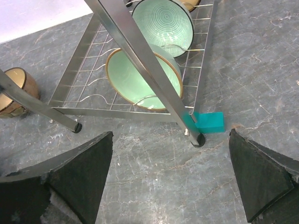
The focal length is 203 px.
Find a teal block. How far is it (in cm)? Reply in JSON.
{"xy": [207, 122], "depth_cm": 31.5}
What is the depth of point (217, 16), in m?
0.443
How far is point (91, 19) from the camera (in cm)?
55.9
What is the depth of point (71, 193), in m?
0.087
